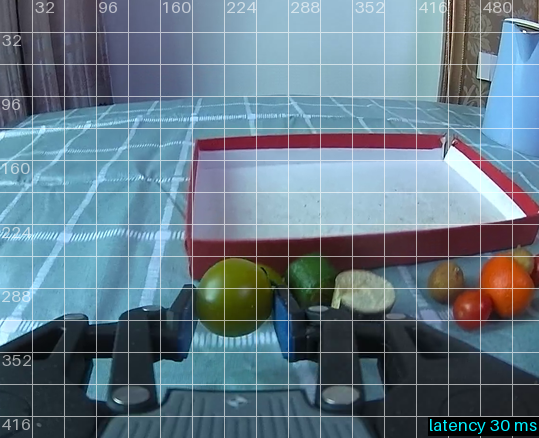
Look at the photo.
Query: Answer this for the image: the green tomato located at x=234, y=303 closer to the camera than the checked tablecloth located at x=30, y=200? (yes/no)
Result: yes
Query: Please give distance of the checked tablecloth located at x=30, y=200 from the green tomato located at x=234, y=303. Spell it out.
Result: thirty centimetres
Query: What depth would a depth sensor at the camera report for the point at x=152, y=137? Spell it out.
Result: forty-eight centimetres
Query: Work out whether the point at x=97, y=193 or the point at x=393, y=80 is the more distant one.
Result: the point at x=393, y=80
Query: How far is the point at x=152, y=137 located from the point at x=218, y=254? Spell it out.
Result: thirty-two centimetres
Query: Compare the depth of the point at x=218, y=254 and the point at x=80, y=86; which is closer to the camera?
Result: the point at x=218, y=254
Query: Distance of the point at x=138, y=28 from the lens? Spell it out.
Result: one hundred thirteen centimetres
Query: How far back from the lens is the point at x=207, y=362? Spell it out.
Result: eighteen centimetres
